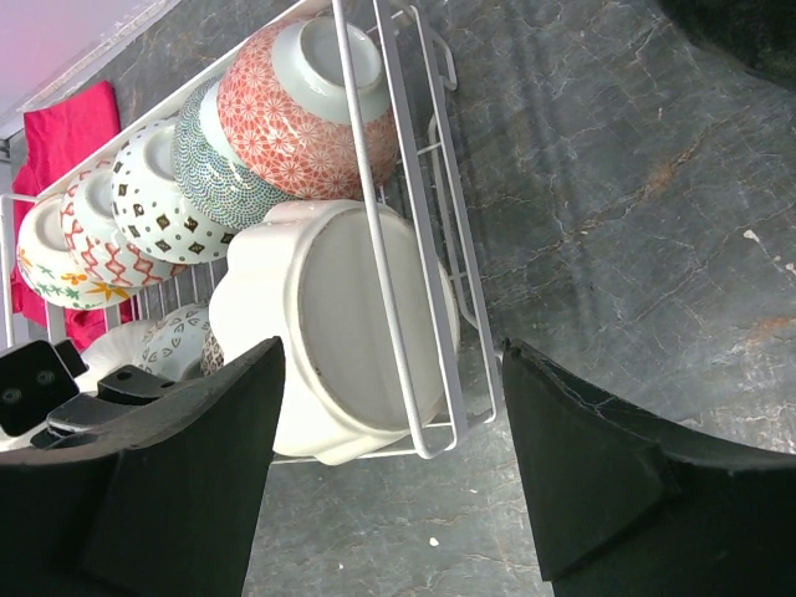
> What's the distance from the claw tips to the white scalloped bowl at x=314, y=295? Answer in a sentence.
The distance from the fingertips to the white scalloped bowl at x=314, y=295 is 76 millimetres.
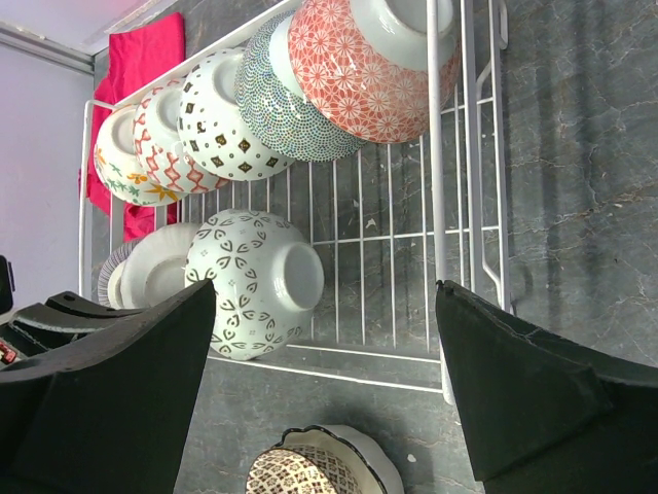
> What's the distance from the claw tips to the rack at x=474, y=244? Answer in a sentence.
The distance from the fingertips to the rack at x=474, y=244 is 98 millimetres.
